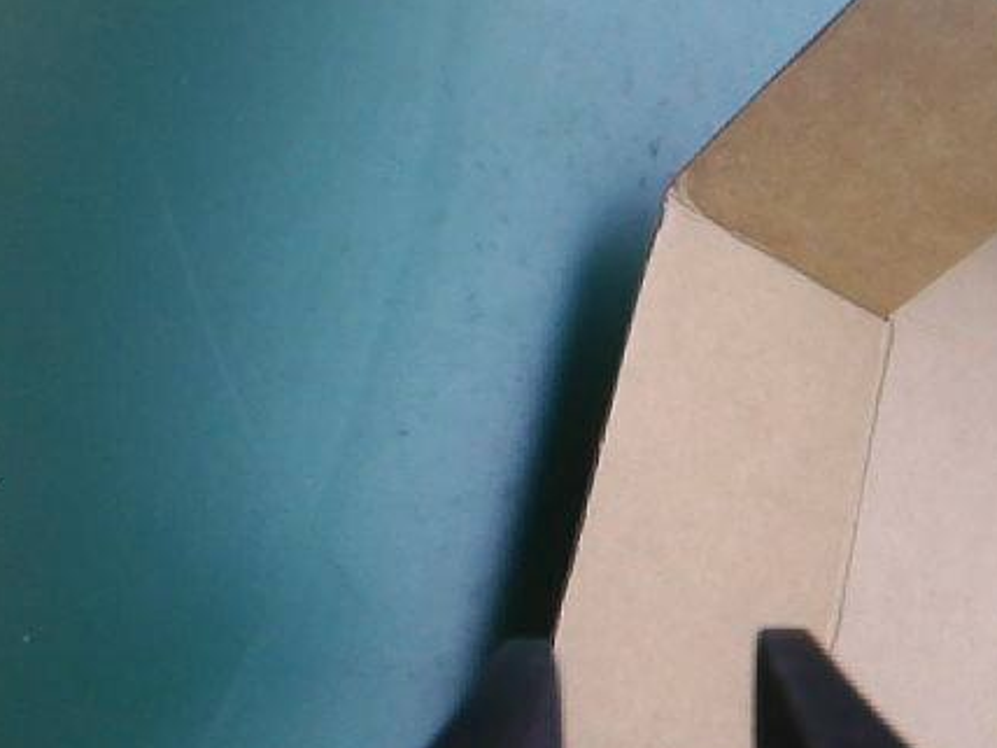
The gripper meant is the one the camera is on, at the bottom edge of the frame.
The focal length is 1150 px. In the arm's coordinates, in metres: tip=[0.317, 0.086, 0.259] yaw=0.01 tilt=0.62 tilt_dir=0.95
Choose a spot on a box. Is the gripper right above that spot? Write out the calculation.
Box: at (960, 411)
Going straight down, the gripper lands at: (397, 642)
Error right in the image ≈ 0.155 m
Error up in the image ≈ 0.055 m
Image right, in the arm's axes = (cos(yaw), sin(yaw)) = (cos(0.01), sin(0.01)) = (1.000, 0.010)
Image up, in the arm's axes = (-sin(yaw), cos(yaw)) = (-0.010, 1.000)
Move = error right * image right + error up * image up = 0.155 * (1.000, 0.010) + 0.055 * (-0.010, 1.000) = (0.154, 0.057) m
New position = tip + move = (0.317, 0.086) + (0.154, 0.057) = (0.471, 0.143) m
Length of the move = sqrt(0.154^2 + 0.057^2) = 0.164 m
Lined up (within 0.02 m)? 0.164 >= 0.02, so no
